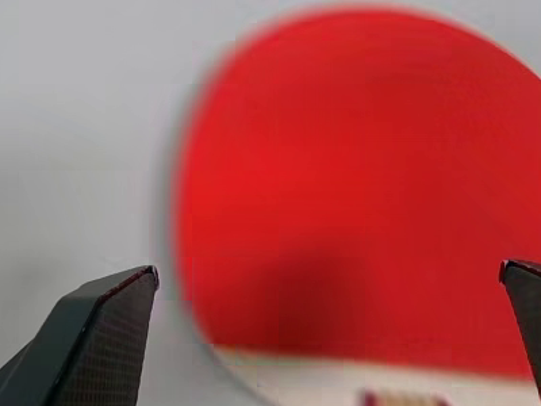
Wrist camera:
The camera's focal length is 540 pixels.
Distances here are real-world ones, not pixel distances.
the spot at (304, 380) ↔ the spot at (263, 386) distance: 0.5 inches
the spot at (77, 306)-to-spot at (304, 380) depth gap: 3.7 inches
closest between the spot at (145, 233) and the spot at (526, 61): the spot at (145, 233)
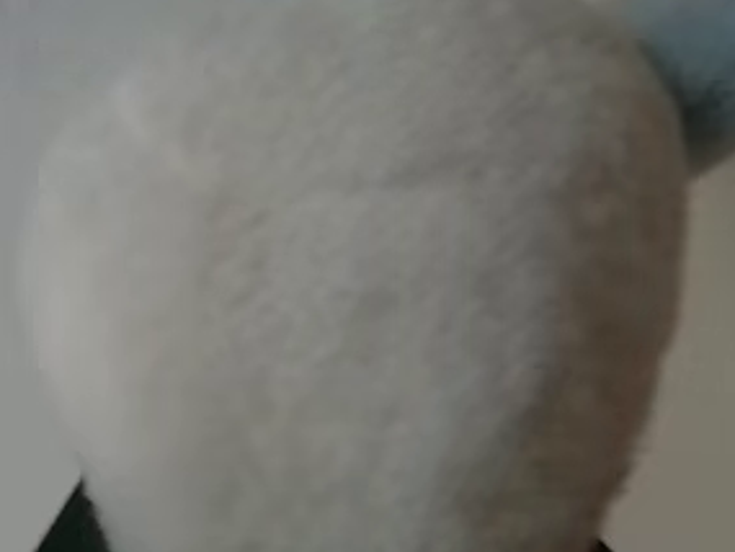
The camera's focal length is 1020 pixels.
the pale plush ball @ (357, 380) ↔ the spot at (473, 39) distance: 0.9 inches
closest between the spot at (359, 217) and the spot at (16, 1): the spot at (359, 217)
